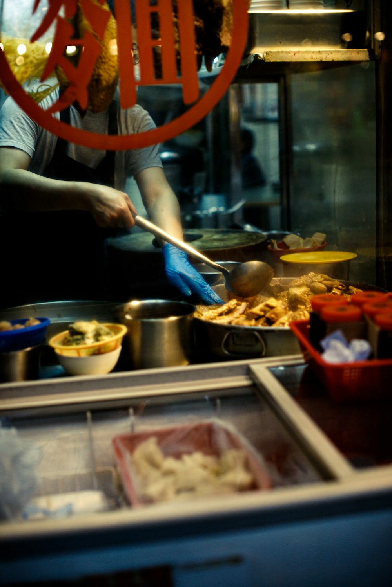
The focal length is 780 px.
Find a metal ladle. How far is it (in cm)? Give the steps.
Position in the image: (233, 278)
Endpoints: (132, 215), (265, 286)
Size in the image = sqrt((265 - 132)**2 + (286 - 215)**2) = 151 px
Real size ~ 34.6 cm
Distance = focal length * real size / size in the image = 780 * 34.6 / 151 = 178.7 cm
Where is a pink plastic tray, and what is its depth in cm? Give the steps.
Position in the image: (184, 445)
Endpoints: (115, 453), (253, 448)
Size in the image = sqrt((253 - 115)**2 + (453 - 448)**2) = 138 px
Real size ~ 23.3 cm
Distance = focal length * real size / size in the image = 780 * 23.3 / 138 = 131.7 cm
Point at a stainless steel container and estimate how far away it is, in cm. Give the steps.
Position in the image: (157, 333)
Endpoints: (117, 318), (193, 339)
Size in the image = sqrt((193 - 117)**2 + (339 - 318)**2) = 79 px
Real size ~ 15.4 cm
Distance = focal length * real size / size in the image = 780 * 15.4 / 79 = 152.1 cm
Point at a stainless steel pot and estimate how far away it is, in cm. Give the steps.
Position in the image: (248, 335)
Endpoints: (195, 346), (375, 287)
Size in the image = sqrt((375 - 195)**2 + (346 - 287)**2) = 189 px
Real size ~ 37.0 cm
Distance = focal length * real size / size in the image = 780 * 37.0 / 189 = 152.7 cm
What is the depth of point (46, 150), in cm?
187.4
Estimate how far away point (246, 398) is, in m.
1.397
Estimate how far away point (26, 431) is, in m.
1.351
